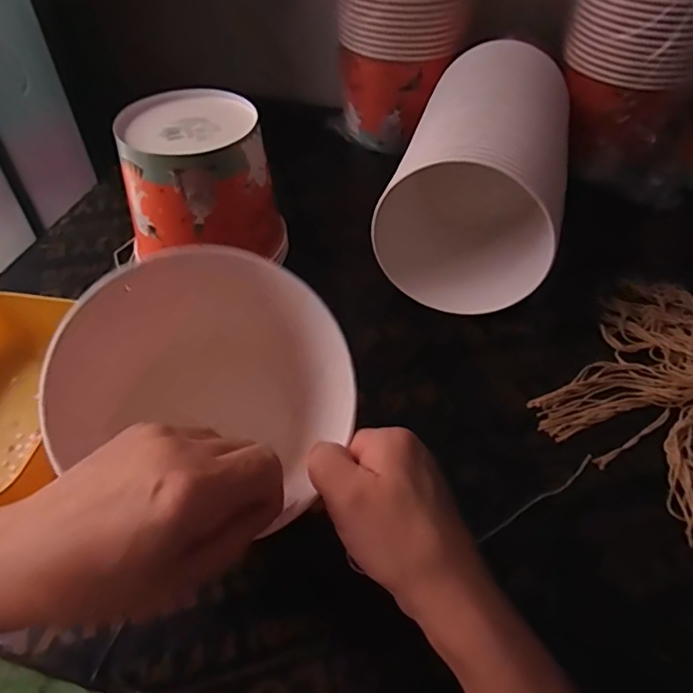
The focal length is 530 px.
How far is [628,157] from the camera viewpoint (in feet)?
2.150

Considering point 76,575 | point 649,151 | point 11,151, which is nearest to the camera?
point 76,575

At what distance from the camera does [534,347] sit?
509mm

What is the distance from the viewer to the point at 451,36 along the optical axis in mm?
641

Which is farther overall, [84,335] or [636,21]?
[636,21]

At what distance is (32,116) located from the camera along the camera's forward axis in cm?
74.7

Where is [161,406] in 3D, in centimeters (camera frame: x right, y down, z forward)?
(-11.9, 3.9, 34.2)

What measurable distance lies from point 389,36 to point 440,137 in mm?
208

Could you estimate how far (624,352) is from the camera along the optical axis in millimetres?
509

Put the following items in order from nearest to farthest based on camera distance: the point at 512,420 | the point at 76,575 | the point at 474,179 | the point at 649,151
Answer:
1. the point at 76,575
2. the point at 512,420
3. the point at 474,179
4. the point at 649,151

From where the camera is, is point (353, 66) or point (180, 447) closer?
point (180, 447)

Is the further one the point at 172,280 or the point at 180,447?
the point at 172,280

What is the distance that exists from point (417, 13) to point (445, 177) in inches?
9.18

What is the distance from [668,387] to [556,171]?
231mm

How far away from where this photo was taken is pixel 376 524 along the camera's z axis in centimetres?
24.2

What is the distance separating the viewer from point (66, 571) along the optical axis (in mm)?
199

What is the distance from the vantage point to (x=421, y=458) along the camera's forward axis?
0.274 m

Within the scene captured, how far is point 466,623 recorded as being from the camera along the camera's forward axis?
0.226m

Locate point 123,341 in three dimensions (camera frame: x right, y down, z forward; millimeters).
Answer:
(-132, -3, 314)

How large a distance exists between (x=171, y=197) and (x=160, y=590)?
362 mm

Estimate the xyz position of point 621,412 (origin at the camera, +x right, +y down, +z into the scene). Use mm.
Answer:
(238, 57, 460)

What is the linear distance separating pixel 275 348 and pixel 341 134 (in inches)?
20.66

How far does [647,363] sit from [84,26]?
2.518 feet
